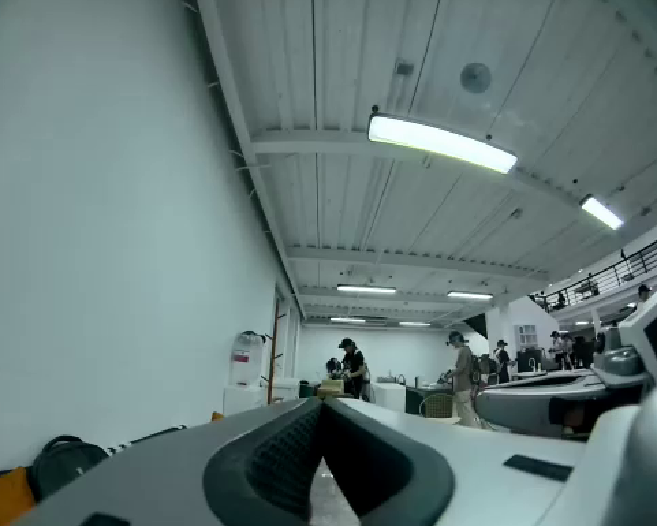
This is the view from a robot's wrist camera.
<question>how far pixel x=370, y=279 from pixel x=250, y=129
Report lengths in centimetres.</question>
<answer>367.7 cm</answer>
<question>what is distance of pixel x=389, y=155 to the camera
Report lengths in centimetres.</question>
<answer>175.0 cm</answer>
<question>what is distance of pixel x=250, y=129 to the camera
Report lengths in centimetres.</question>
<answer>168.1 cm</answer>
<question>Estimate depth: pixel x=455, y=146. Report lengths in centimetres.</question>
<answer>134.0 cm</answer>
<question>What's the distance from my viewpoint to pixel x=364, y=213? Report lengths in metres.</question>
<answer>2.770 m</answer>
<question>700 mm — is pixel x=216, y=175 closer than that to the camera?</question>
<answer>no</answer>
